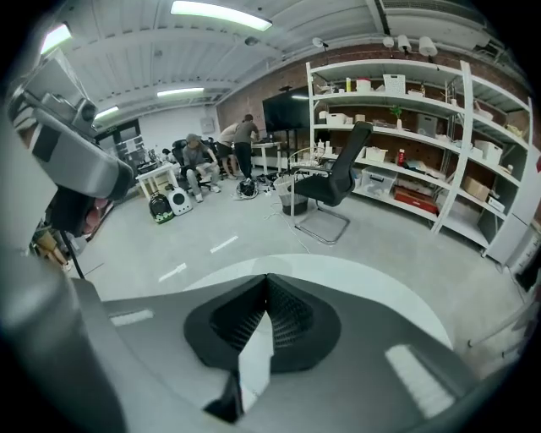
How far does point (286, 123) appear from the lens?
231.1 cm

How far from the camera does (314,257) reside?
0.905 feet

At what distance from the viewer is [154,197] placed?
1.700 meters

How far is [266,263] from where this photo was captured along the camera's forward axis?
0.924ft

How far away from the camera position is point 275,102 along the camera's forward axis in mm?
2210

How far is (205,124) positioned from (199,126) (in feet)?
0.913

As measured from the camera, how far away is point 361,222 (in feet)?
4.675

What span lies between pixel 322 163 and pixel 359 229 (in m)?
0.923

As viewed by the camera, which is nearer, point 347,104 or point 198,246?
point 198,246

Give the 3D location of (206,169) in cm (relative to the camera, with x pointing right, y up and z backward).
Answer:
(-130.3, 92.3, -245.6)

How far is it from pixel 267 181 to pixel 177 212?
71.88 inches

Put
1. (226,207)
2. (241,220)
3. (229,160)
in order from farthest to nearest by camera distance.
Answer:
(229,160) > (226,207) > (241,220)

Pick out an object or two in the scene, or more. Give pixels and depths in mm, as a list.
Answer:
- black office chair (334, 182): 972 mm
- table (338, 276): 228 mm

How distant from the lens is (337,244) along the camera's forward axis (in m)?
1.197

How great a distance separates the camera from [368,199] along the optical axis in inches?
73.79

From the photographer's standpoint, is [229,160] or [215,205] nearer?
[215,205]

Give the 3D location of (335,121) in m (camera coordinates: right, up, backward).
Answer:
(1.012, 1.407, -1.574)

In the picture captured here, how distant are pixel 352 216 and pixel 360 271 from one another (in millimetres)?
1645
